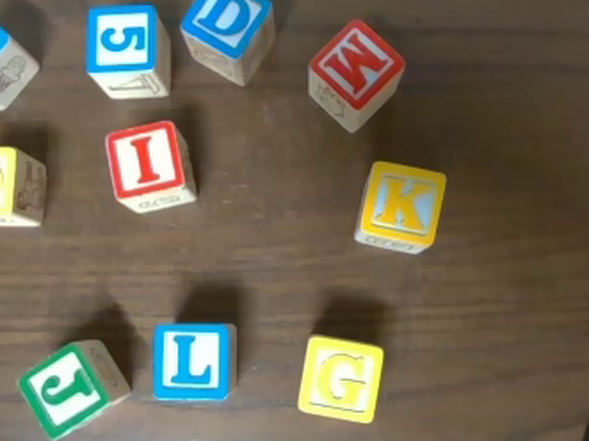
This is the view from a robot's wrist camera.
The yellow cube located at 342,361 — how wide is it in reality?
Approx. 0.030 metres.
